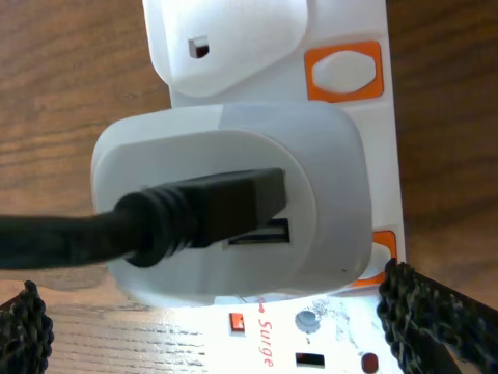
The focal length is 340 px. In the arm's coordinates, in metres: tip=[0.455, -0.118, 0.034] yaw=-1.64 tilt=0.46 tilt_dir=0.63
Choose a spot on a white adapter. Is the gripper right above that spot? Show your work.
White adapter: pixel (263, 151)
Going straight down, the gripper lands at: (235, 264)
Offset right in the picture ≈ 0.018 m
Offset up in the picture ≈ 0.044 m
Picture right, in the arm's axes = (cos(yaw), sin(yaw)) = (cos(-1.64), sin(-1.64)) = (-0.069, -0.998)
Picture up, in the arm's axes = (-sin(yaw), cos(yaw)) = (0.998, -0.069)
Move = offset right × picture right + offset up × picture up = 0.018 × (-0.069, -0.998) + 0.044 × (0.998, -0.069) = (0.043, -0.021) m
Goal = tip + move = (0.455, -0.118) + (0.043, -0.021) = (0.498, -0.139) m
Length of the move = √(0.043² + (-0.021)²) = 0.048 m
Lined up (within 0.02 m)? 0.048 ≥ 0.02, so no
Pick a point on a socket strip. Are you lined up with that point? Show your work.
Socket strip: pixel (320, 332)
Going straight down, the gripper lands at: (235, 264)
Offset right in the picture ≈ 0.032 m
Offset up in the picture ≈ -0.010 m
Picture right, in the arm's axes = (cos(yaw), sin(yaw)) = (cos(-1.64), sin(-1.64)) = (-0.069, -0.998)
Picture up, in the arm's axes = (-sin(yaw), cos(yaw)) = (0.998, -0.069)
Move = offset right × picture right + offset up × picture up = 0.032 × (-0.069, -0.998) + (-0.010) × (0.998, -0.069) = (-0.012, -0.031) m
Goal = tip + move = (0.455, -0.118) + (-0.012, -0.031) = (0.443, -0.149) m
Length of the move = √((-0.012)² + (-0.031)²) = 0.033 m
Lined up (within 0.02 m)? 0.033 ≥ 0.02, so no
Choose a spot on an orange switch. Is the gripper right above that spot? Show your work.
Orange switch: pixel (346, 71)
Going straight down, the gripper lands at: (235, 264)
Offset right in the picture ≈ 0.035 m
Offset up in the picture ≈ 0.067 m
Picture right, in the arm's axes = (cos(yaw), sin(yaw)) = (cos(-1.64), sin(-1.64)) = (-0.069, -0.998)
Picture up, in the arm's axes = (-sin(yaw), cos(yaw)) = (0.998, -0.069)
Move = offset right × picture right + offset up × picture up = 0.035 × (-0.069, -0.998) + 0.067 × (0.998, -0.069) = (0.064, -0.040) m
Goal = tip + move = (0.455, -0.118) + (0.064, -0.040) = (0.519, -0.158) m
Length of the move = √(0.064² + (-0.040)²) = 0.075 m
Lined up (within 0.02 m)? 0.075 ≥ 0.02, so no
